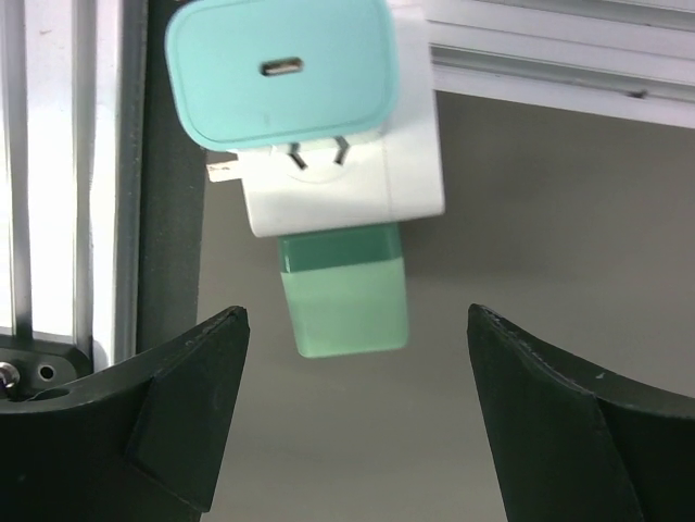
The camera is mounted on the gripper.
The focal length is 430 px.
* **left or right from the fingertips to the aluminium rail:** Left.
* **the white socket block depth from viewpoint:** 123 mm.
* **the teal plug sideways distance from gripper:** 14 mm to the left.
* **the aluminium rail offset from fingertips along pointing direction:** 70 mm.
